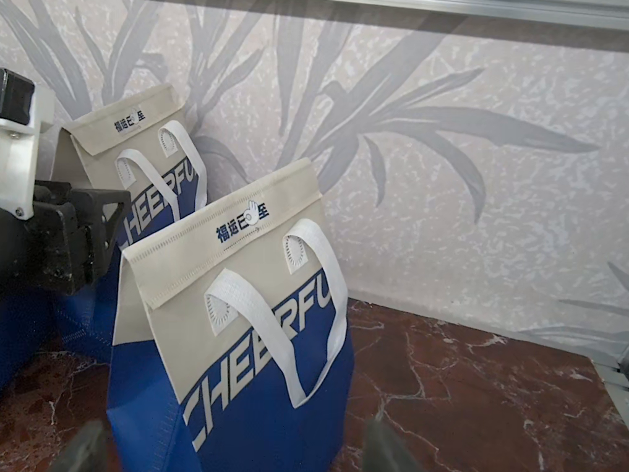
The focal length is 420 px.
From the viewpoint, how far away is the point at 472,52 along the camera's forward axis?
1.698 feet

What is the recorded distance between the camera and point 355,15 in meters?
0.50

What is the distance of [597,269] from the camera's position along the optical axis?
636mm

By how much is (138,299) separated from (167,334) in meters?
0.03

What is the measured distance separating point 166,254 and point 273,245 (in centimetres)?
8.6

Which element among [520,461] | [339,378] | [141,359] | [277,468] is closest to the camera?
[141,359]

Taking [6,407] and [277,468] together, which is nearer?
[277,468]

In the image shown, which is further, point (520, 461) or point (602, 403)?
point (602, 403)

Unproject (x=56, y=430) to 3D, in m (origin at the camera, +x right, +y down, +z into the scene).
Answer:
(-0.261, 0.183, 0.391)

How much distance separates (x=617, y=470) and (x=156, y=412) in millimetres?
487

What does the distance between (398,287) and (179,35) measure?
0.47 m

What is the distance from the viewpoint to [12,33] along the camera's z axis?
0.53 metres

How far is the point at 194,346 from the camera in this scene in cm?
24.0

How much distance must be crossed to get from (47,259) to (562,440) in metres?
0.55

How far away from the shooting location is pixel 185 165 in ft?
1.53

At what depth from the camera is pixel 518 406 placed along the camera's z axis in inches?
21.82

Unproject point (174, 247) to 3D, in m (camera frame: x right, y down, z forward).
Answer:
(-0.083, 0.006, 0.234)

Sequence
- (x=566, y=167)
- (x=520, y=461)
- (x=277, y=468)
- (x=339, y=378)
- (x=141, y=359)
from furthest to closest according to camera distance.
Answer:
(x=566, y=167)
(x=520, y=461)
(x=339, y=378)
(x=277, y=468)
(x=141, y=359)

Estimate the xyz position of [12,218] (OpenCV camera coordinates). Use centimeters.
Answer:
(-20.7, -1.0, 25.1)

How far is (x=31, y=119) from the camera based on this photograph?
0.25m

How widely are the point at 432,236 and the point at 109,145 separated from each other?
1.496ft

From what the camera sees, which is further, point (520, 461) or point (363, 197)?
point (363, 197)

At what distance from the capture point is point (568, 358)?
638 mm
